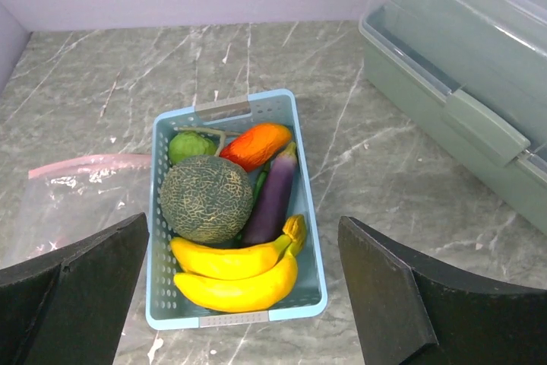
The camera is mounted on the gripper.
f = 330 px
Prompt: How far are the tips of the gripper jaws from the blue basket @ <232, 114>?
Options: 60 centimetres | 37 centimetres
Response: 37 centimetres

Prompt: how much do we shift the wrist sideways to center the fingers on the netted melon @ <205, 190>
Options: right: 5 centimetres | left: 5 centimetres
Response: left: 5 centimetres

Prompt: The netted melon @ <205, 190> — how far ahead of the fingertips along the approach axis?
Options: 28 centimetres | 16 centimetres | 51 centimetres | 93 centimetres
Response: 16 centimetres

